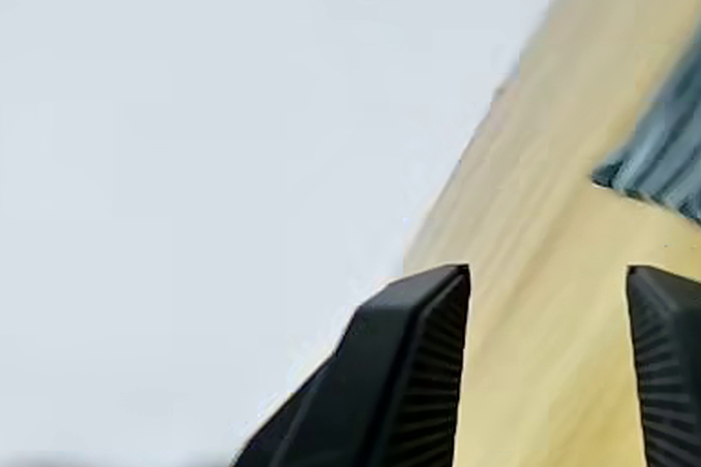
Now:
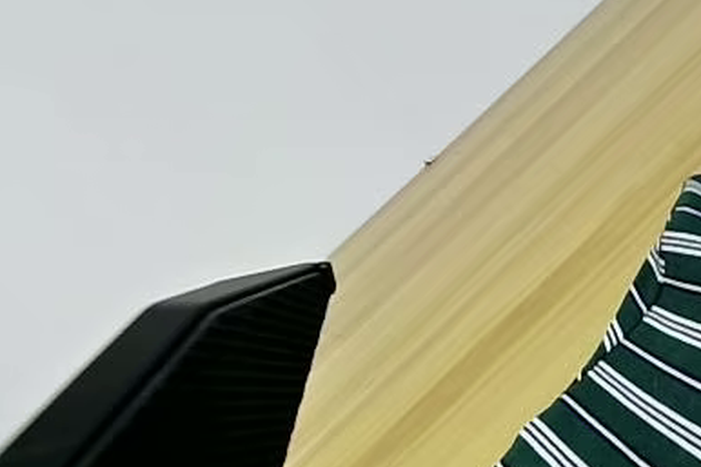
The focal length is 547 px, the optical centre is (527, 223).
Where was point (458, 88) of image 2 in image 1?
out of view
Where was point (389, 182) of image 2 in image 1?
[472, 93]
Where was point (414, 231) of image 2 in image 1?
[504, 121]
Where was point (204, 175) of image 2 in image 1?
[321, 123]
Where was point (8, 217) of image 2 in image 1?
[187, 191]
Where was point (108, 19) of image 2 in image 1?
[212, 5]
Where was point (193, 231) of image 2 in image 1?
[326, 173]
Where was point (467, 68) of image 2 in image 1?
out of view
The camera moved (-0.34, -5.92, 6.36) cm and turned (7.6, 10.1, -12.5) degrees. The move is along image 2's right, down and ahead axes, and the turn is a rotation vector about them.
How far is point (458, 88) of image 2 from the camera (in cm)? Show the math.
In image 1: out of view, so can't triangulate
Estimated depth ≈ 74.5 cm
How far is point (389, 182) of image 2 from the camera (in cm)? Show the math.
In image 1: (472, 93)
Lens distortion: small
Without the rotation = (472, 93) rotated by (-7.6, -10.1, 12.5) degrees = (397, 145)
Disparity in y = 145 - 182 = -37 px
Pixels from centre = 145 - 223 = -78 px
Depth = (focal length * move down - pixels from centre * move ahead) / disparity = (547 * (-5.92) - (-78) * 6.36) / (-37) = (-3238.24 - (-496.08)) / (-37) = -2742.16 / (-37) = 74.1 cm
